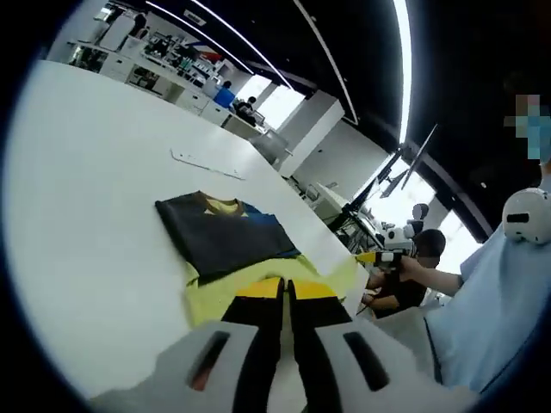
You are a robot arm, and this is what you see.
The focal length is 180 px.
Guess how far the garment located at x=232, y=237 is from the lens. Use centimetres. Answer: 32.9
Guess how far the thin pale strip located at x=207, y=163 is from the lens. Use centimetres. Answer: 51.6
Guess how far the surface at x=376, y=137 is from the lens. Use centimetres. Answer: 447.1
